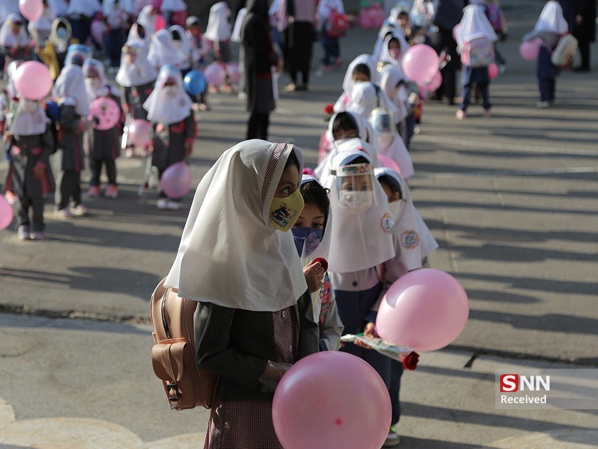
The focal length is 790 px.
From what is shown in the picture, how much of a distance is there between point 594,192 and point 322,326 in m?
7.15

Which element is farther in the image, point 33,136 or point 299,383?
point 33,136

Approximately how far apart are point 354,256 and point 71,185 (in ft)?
18.7

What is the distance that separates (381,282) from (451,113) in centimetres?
1028

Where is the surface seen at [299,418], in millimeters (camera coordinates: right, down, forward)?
(0, 666, 2734)

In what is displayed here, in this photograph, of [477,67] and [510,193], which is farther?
[477,67]

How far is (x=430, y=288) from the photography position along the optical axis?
13.8 ft

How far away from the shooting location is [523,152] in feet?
38.4

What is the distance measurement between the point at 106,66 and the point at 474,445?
679 inches

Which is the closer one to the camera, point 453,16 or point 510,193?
point 510,193

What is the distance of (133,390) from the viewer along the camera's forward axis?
5331 mm

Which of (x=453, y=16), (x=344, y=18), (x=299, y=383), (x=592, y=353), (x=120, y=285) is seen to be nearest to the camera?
(x=299, y=383)

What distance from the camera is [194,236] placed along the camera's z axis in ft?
9.17

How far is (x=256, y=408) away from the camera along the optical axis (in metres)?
2.99

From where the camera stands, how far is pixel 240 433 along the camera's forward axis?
299cm

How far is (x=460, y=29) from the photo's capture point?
13456 mm

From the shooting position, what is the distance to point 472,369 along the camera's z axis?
561 centimetres

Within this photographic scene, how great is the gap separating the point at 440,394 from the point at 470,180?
561 cm

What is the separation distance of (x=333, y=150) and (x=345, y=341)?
1665 mm

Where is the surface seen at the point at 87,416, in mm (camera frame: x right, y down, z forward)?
(-1330, 1207, 4998)

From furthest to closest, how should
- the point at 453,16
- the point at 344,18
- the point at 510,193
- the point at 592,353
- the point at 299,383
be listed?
the point at 344,18 → the point at 453,16 → the point at 510,193 → the point at 592,353 → the point at 299,383

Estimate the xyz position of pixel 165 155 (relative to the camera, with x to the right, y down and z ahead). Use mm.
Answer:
(-1571, -807, 9342)

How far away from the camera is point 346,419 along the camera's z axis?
8.95ft
